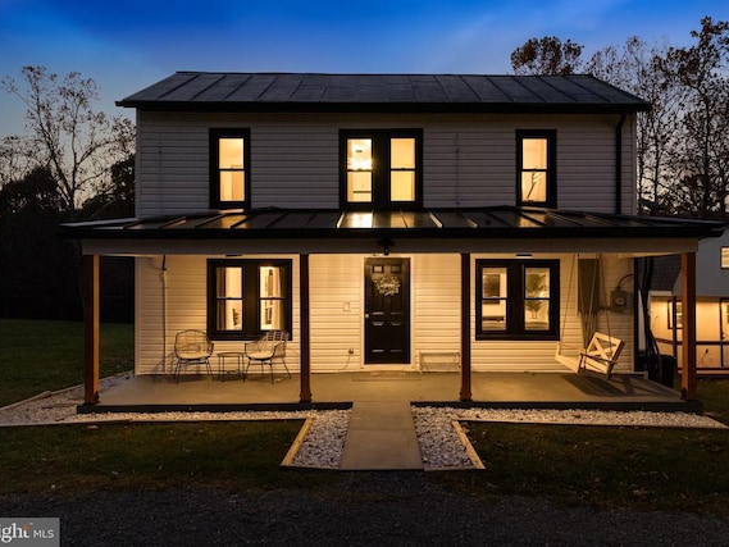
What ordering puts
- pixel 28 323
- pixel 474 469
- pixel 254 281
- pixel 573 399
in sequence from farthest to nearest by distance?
pixel 28 323
pixel 254 281
pixel 573 399
pixel 474 469

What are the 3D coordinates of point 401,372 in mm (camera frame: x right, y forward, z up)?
(775, 10238, -2046)

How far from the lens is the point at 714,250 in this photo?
1177 centimetres

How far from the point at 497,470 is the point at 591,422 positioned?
2.63 meters

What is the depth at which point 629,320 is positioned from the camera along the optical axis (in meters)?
10.3

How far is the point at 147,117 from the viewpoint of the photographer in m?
10.5

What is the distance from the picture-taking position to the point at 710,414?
7874 mm

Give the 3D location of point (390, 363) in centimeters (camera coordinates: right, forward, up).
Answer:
(54, 1040, -189)

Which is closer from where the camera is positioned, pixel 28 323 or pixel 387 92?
pixel 387 92

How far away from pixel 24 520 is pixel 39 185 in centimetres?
2776

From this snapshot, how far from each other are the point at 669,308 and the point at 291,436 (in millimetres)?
10575

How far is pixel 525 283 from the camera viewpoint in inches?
406

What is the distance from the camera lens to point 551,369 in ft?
33.7

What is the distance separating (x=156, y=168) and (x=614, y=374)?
34.5 feet

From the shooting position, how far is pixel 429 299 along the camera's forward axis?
1034cm

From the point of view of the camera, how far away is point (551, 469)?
557 cm

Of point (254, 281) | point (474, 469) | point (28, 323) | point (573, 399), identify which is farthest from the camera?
point (28, 323)

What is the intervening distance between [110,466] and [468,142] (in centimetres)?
854

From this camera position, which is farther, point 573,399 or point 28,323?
point 28,323

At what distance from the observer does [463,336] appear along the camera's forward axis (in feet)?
26.5

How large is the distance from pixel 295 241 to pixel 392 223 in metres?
1.73

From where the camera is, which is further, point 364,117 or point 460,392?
point 364,117

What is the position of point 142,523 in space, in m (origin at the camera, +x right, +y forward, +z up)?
(-1.96, 4.44, -2.21)
